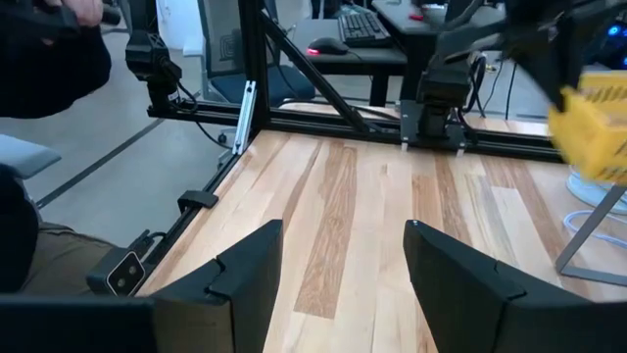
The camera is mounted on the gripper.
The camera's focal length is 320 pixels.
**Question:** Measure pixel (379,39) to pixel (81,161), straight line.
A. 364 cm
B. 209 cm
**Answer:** B

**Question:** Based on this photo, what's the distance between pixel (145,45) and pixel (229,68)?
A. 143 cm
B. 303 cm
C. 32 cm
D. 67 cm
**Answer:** A

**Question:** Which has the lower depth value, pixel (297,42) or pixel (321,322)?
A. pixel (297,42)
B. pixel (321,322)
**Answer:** B

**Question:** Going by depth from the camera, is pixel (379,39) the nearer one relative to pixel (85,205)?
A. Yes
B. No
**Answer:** A

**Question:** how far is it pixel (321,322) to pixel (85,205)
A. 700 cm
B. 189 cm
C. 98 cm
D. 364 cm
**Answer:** B

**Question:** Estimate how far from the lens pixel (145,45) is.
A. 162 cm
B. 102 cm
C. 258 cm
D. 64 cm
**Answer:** D

